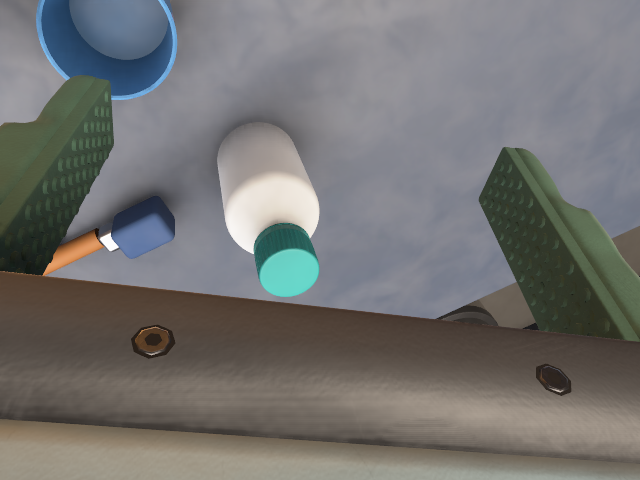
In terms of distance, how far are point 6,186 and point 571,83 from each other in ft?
1.265

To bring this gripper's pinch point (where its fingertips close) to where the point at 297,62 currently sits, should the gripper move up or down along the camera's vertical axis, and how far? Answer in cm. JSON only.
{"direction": "up", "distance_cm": 8.4}

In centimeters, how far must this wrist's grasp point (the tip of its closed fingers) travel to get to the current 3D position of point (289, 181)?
12.7

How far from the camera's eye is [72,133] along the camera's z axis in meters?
0.113

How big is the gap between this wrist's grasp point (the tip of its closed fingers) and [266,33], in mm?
189

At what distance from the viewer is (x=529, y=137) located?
0.395 metres

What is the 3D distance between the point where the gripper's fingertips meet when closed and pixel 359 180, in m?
0.235

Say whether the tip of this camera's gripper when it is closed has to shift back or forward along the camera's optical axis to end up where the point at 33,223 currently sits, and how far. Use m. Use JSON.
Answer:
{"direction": "back", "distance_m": 0.053}

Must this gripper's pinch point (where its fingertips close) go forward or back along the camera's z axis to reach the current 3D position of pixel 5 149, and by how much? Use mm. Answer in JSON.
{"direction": "back", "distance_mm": 48}

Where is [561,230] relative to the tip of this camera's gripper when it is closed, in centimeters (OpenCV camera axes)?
(5.9, 2.5, -2.9)

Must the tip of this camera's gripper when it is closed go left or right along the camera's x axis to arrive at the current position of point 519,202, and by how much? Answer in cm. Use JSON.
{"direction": "right", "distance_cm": 5.6}

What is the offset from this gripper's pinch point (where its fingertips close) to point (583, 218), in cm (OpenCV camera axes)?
(6.7, 2.2, -2.4)

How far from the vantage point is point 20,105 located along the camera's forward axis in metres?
0.302

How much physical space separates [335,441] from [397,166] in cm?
34.2

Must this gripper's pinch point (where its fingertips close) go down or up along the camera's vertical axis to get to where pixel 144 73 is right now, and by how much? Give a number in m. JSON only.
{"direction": "up", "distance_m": 0.060}

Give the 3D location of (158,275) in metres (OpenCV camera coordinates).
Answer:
(-0.122, 0.027, 0.390)

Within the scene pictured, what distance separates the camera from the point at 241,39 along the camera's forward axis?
1.013 feet

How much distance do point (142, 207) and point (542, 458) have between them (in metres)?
0.315

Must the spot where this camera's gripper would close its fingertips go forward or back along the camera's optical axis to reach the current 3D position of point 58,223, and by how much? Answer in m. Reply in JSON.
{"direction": "back", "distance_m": 0.039}

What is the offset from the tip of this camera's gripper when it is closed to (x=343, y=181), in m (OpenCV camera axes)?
(0.020, -0.015, 0.230)
